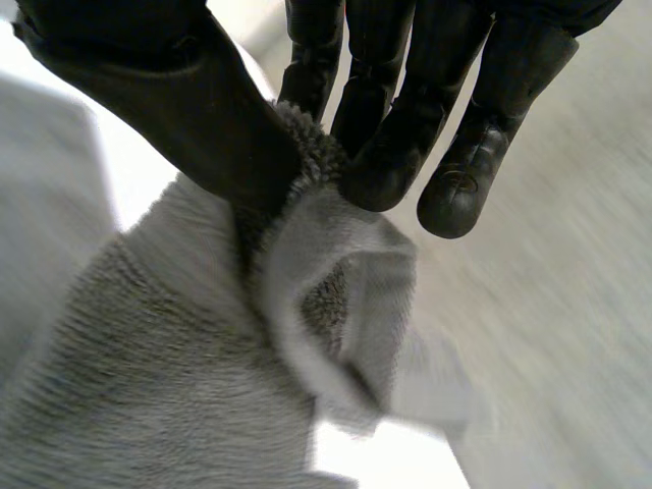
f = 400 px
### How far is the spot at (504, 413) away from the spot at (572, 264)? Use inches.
I get 9.2 inches.

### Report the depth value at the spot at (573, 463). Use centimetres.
About 52.8 centimetres.

